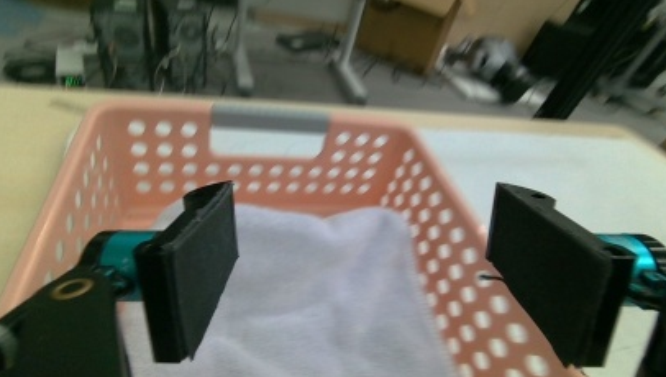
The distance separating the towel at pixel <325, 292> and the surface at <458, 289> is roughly 8.5 cm.
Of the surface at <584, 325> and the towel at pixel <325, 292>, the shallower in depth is the surface at <584, 325>.
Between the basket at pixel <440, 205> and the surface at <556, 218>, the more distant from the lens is the basket at pixel <440, 205>.
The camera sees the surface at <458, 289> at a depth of 20.7 cm.
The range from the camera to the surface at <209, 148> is 23.9 cm.
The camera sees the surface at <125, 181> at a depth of 23.2 cm.
